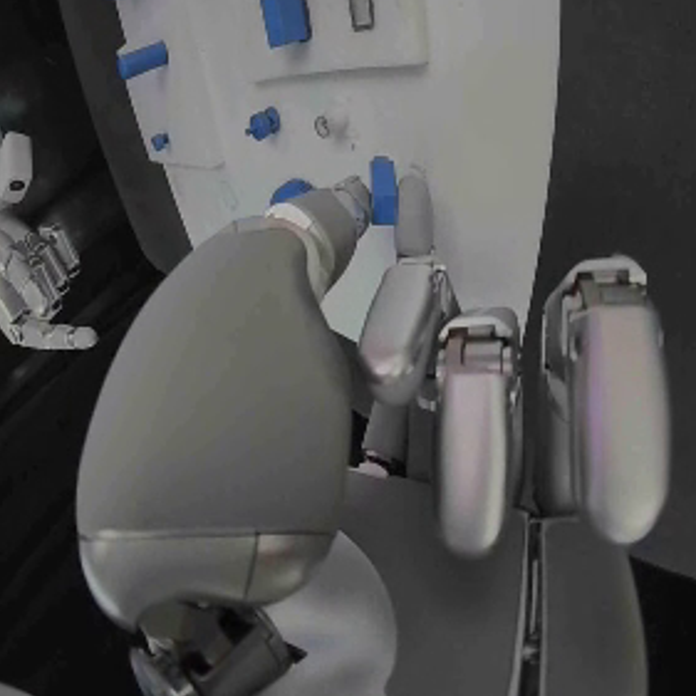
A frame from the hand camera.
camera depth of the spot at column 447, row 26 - 0.098 m.
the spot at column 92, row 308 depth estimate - 1.049 m.
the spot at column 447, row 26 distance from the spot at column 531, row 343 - 0.124 m.
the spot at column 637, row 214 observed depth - 0.094 m.
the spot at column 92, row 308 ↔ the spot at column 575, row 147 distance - 1.405 m.
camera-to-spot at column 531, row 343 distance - 0.157 m.
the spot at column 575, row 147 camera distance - 0.096 m.
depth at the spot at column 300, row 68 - 0.141 m.
